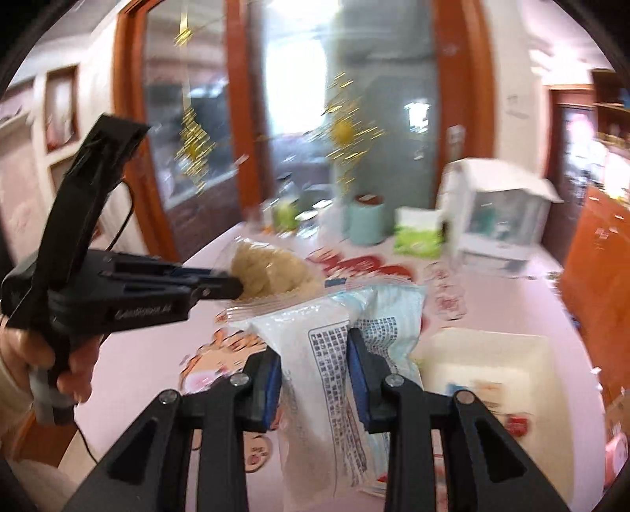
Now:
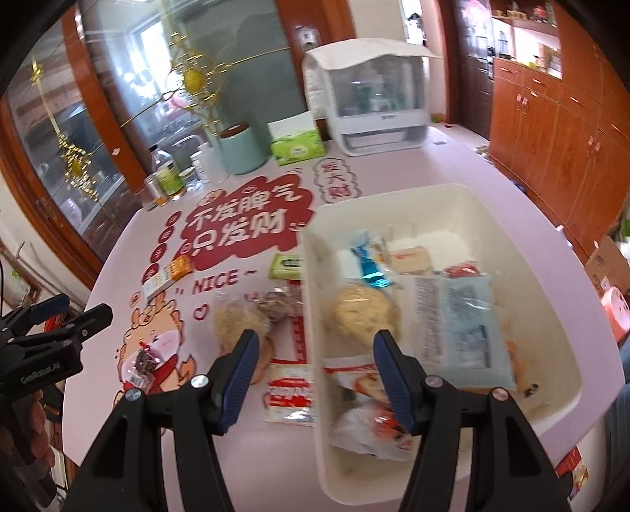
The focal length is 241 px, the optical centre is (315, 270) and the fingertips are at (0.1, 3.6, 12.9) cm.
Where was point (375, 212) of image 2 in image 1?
[481, 345]
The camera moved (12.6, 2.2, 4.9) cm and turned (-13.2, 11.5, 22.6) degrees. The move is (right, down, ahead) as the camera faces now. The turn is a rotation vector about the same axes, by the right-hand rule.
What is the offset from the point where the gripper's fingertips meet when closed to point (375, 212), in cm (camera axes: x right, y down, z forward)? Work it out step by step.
Same point in image 1: (481, 345)
Lens distortion: too large to triangulate
Estimated depth: about 30.7 cm
Right of the camera: about 7.9 cm
Down from the camera: about -7.8 cm
Offset = (right, down, depth) - fingertips = (7.9, -7.8, 30.7) - (0.1, 3.6, 12.9) = (7.8, -11.4, 17.8) cm
Would the fingertips close on that exact spot? no
